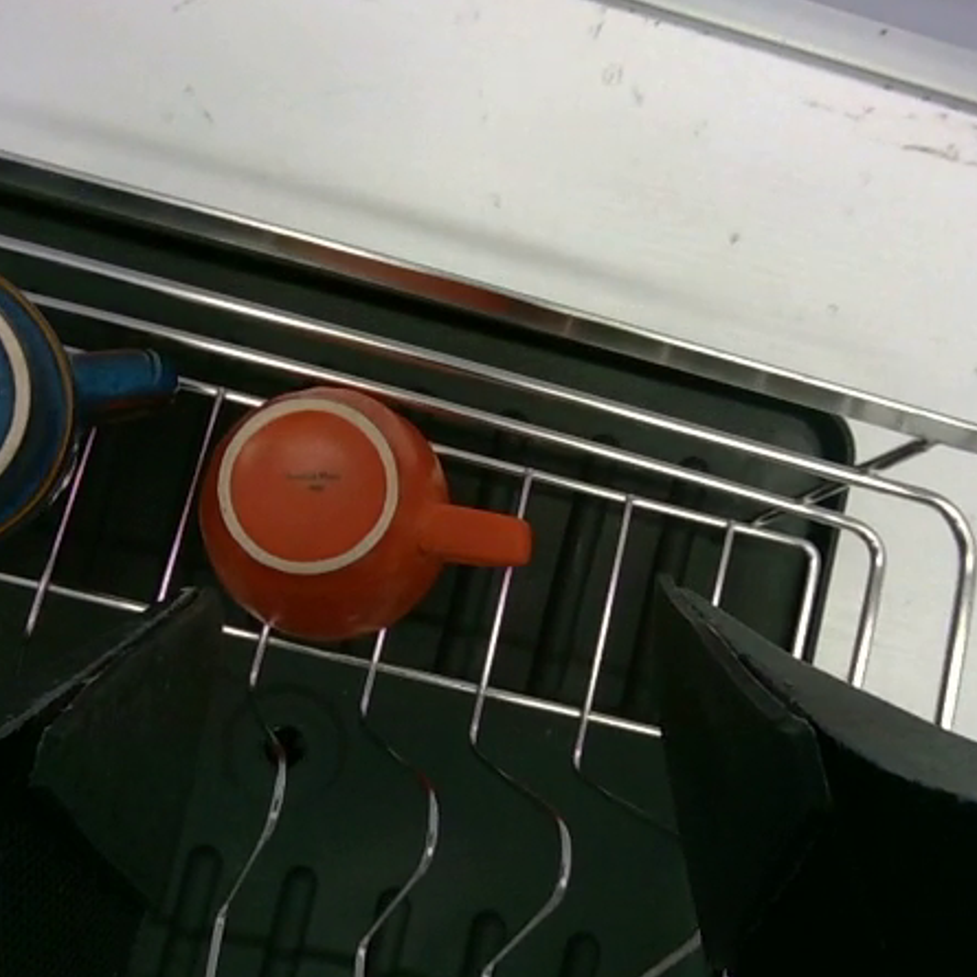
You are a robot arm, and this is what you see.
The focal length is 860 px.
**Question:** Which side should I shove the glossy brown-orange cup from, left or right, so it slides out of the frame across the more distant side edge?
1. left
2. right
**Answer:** 1.

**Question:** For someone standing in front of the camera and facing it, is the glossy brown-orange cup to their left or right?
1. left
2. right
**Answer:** 2.

